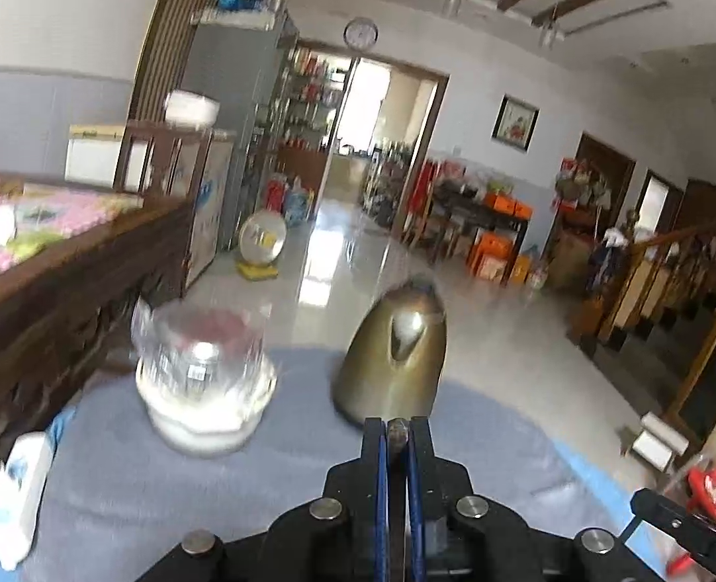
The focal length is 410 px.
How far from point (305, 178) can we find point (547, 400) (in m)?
3.405

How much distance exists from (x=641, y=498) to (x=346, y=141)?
482.3 cm

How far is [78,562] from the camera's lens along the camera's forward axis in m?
0.255

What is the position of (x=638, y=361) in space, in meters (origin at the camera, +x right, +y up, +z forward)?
(2.040, -0.481, 2.425)

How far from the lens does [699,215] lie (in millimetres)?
3969

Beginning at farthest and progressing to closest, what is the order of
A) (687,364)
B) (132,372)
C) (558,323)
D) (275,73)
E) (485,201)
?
(485,201) → (558,323) → (275,73) → (687,364) → (132,372)

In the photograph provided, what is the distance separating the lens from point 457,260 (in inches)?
176.47

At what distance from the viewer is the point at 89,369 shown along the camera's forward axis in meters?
0.521

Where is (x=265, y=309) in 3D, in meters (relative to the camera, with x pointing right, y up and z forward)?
(-0.515, -0.096, 2.212)

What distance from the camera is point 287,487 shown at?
441 millimetres

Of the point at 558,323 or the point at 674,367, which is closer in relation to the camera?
the point at 674,367

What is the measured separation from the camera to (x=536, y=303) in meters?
3.735

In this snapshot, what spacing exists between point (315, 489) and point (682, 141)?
606.2cm

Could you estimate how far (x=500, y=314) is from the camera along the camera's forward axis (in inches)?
123.01

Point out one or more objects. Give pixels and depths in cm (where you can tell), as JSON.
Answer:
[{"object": "brass kettle", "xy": [396, 360], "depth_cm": 53.2}, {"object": "grey cloth table", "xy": [158, 505], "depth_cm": 35.8}, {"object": "white power strip", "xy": [15, 505]}]

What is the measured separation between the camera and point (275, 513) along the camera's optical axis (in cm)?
39.9

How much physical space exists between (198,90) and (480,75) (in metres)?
3.075

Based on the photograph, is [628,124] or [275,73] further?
[628,124]
